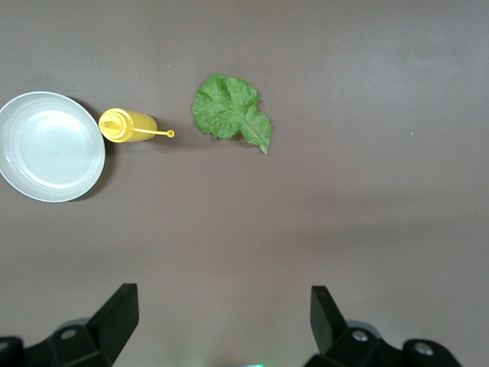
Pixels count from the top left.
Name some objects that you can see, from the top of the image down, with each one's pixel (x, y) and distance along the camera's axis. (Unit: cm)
- green lettuce leaf: [224, 106]; 53.8 cm
- yellow squeeze bottle: [118, 125]; 40.3 cm
- white plate: [52, 150]; 54.5 cm

